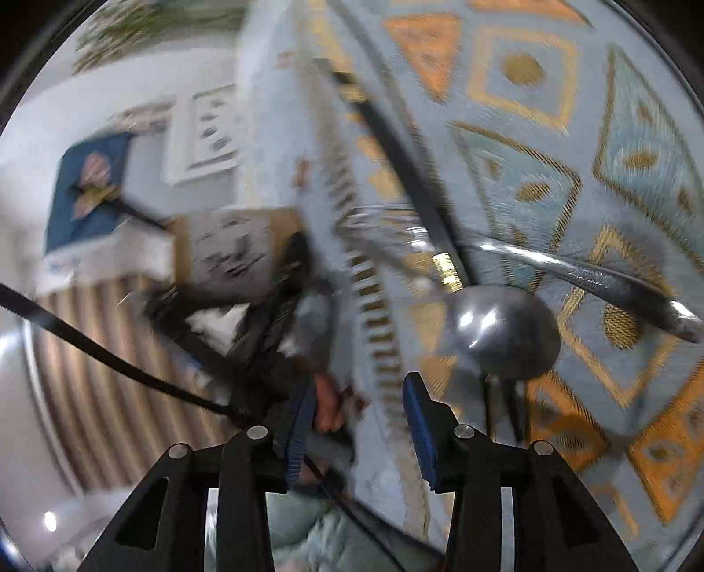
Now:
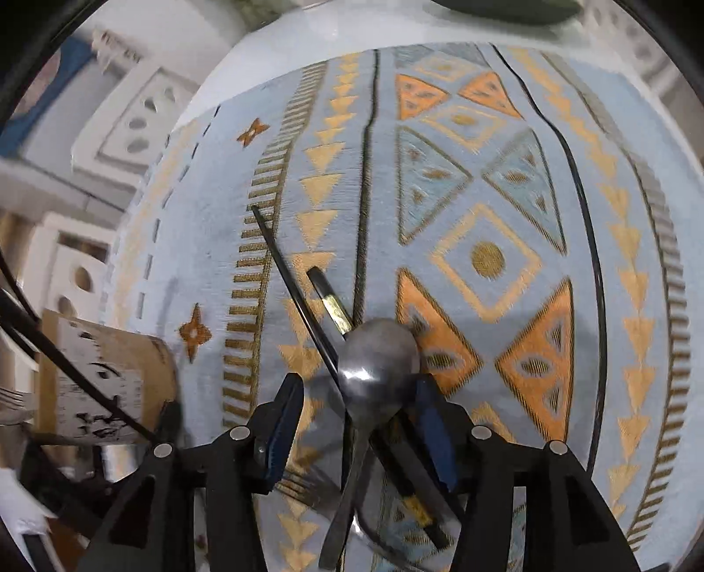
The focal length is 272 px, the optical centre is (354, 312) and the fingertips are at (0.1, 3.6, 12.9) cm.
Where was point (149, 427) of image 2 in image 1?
[278, 260]
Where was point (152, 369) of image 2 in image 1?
[277, 216]
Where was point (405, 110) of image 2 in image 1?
out of view
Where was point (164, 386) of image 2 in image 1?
[290, 224]
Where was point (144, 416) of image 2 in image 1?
[273, 250]
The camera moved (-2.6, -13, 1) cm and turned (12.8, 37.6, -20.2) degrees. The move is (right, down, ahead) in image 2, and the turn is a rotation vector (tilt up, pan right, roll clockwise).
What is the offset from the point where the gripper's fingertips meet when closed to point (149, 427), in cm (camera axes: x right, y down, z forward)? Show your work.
In image 1: (278, 260)
Lens distortion: too large to triangulate
Estimated depth ≈ 14.6 cm
Right of the camera ≈ -15.2 cm
Down from the camera ≈ 8.6 cm
From the fingertips = (right, down, depth) - fingertips = (-15.2, 8.6, 14.6) - (0.1, 3.6, 12.9) = (-15.3, 5.0, 1.7) cm
Between the fingers? no
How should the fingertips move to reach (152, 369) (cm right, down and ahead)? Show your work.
In image 1: (277, 216)
Lens distortion: too large to triangulate
Estimated depth ≈ 15.9 cm
Right of the camera ≈ -15.1 cm
Down from the camera ≈ 4.3 cm
From the fingertips = (right, down, depth) - fingertips = (-15.1, 4.3, 15.9) - (0.1, 3.6, 12.9) = (-15.2, 0.7, 3.0) cm
Between the fingers? no
